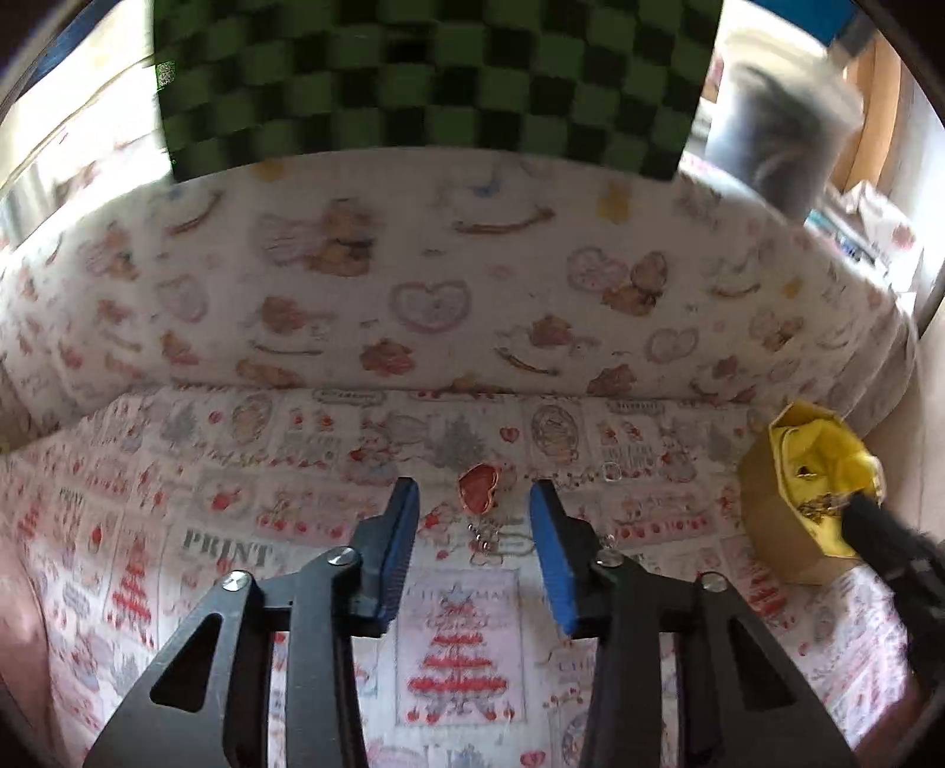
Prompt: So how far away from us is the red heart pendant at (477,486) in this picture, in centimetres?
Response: 16.8

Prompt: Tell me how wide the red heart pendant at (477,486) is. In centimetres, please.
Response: 1.8

